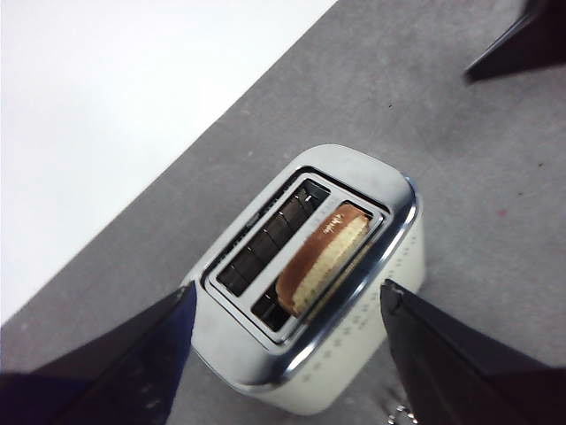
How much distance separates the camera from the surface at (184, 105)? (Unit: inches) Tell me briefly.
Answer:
Seen from the camera, the surface at (184, 105) lies at a depth of 29.6 inches.
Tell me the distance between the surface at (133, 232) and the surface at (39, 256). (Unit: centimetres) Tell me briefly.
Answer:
The distance separating the surface at (133, 232) and the surface at (39, 256) is roughly 15.8 centimetres.
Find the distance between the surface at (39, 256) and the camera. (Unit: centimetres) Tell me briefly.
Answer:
From where the picture was taken, the surface at (39, 256) is about 69.1 centimetres away.
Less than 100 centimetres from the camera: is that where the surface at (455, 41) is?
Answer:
yes
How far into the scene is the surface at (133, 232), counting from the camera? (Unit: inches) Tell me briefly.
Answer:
Relative to the camera, the surface at (133, 232) sits at a depth of 28.3 inches.
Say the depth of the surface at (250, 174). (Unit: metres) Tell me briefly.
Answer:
The range from the camera to the surface at (250, 174) is 0.698 metres.
